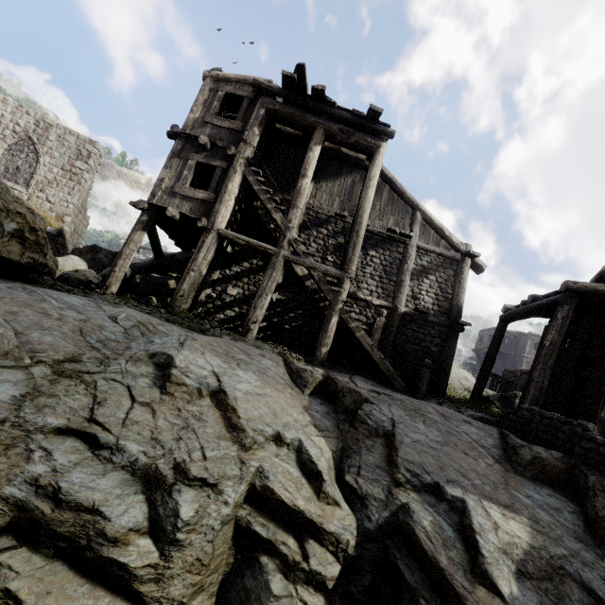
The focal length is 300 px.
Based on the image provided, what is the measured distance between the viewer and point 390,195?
1298 centimetres

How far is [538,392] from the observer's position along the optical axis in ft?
32.2

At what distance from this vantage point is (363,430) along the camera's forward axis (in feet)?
23.0

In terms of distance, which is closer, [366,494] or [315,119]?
[366,494]

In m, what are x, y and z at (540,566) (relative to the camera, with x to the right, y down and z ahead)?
(3.62, 4.02, 4.61)

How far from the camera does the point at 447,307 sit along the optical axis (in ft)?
40.8

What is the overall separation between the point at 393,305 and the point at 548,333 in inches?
202

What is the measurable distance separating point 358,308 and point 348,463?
6.83 m

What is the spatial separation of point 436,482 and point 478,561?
3.98ft

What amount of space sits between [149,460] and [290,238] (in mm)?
7434

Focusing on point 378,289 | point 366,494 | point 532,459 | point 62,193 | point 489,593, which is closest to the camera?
point 489,593

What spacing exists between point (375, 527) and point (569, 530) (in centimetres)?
322

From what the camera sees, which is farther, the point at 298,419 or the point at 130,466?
the point at 298,419

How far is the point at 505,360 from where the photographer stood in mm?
37844

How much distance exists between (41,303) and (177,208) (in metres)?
5.80

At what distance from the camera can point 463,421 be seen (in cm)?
739

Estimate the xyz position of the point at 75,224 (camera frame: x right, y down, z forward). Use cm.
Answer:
(-1478, -507, 1967)

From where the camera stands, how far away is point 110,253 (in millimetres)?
17531

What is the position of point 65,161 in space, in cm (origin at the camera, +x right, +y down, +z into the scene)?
(-1376, -821, 1758)

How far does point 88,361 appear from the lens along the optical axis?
16.2 feet

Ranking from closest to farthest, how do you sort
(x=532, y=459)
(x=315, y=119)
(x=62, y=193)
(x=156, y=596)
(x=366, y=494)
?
(x=156, y=596)
(x=366, y=494)
(x=532, y=459)
(x=315, y=119)
(x=62, y=193)

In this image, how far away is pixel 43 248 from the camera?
6270 millimetres

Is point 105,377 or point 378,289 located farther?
point 378,289
